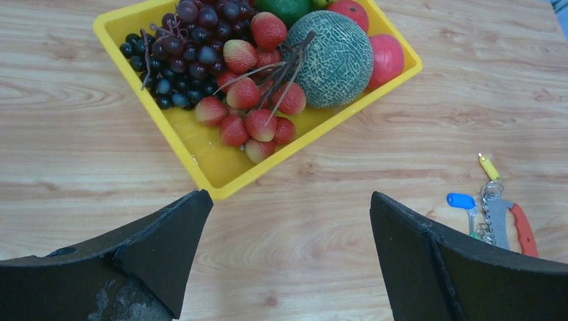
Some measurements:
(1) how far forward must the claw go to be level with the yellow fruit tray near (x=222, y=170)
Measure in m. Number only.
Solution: 0.140
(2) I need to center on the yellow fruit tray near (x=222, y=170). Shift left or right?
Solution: left
